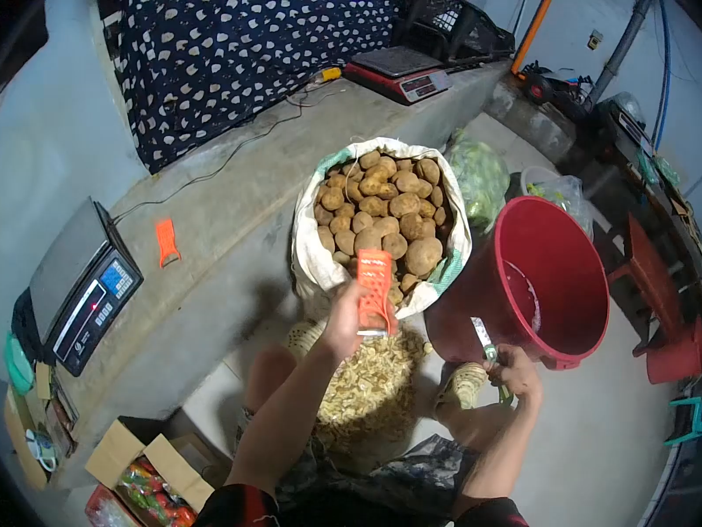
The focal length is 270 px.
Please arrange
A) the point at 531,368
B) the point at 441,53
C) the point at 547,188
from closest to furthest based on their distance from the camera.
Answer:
the point at 531,368 < the point at 441,53 < the point at 547,188

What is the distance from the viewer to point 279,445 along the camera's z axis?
31.5 cm

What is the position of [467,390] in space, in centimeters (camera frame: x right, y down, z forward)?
(38.3, 42.5, 76.1)

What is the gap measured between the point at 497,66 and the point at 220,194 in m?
1.986

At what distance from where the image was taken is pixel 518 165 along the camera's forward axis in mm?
1419

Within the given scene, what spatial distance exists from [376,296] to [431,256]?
0.531ft

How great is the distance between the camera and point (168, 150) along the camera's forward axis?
59.9 centimetres

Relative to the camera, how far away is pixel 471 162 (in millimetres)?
1033

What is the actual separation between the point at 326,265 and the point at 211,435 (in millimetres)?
773

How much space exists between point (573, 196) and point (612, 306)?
0.663 meters

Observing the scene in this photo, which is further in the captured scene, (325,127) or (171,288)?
(325,127)

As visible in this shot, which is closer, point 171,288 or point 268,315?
point 171,288

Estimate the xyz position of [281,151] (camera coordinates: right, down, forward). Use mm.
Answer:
(-191, -302, 672)

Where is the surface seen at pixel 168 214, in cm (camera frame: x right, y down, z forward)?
(-46.3, -12.2, 55.9)

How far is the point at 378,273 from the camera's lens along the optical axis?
407 mm

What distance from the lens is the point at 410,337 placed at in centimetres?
94.1

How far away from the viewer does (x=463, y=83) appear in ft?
3.316

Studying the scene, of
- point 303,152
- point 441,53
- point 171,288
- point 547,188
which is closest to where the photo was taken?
point 171,288

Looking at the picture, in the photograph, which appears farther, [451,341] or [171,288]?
[451,341]

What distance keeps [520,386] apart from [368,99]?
0.954 metres

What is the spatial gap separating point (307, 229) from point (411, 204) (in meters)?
0.234

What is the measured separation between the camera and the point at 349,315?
13.66 inches

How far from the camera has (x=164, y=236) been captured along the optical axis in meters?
0.531
